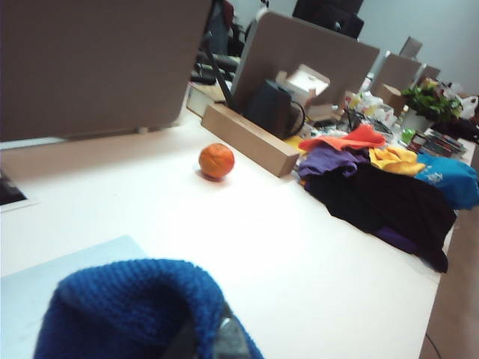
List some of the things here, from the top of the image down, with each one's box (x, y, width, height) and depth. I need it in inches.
1. green potted plant: [402, 79, 61, 53], 76.8 in
2. black electric kettle: [243, 80, 62, 59], 38.8 in
3. brown cardboard box: [375, 84, 31, 32], 86.5 in
4. brown cardboard box: [186, 84, 39, 33], 42.1 in
5. brown cardboard box: [201, 104, 98, 73], 34.9 in
6. orange cloth: [299, 124, 86, 28], 37.5 in
7. orange fruit: [199, 143, 35, 36], 29.0 in
8. purple cloth: [298, 143, 72, 35], 34.1 in
9. yellow cloth: [369, 147, 56, 30], 34.8 in
10. bright blue cloth: [415, 153, 64, 56], 40.0 in
11. black cloth: [305, 164, 151, 108], 33.1 in
12. purple cloth: [373, 227, 45, 27], 31.1 in
13. light blue sheet: [0, 236, 146, 123], 14.4 in

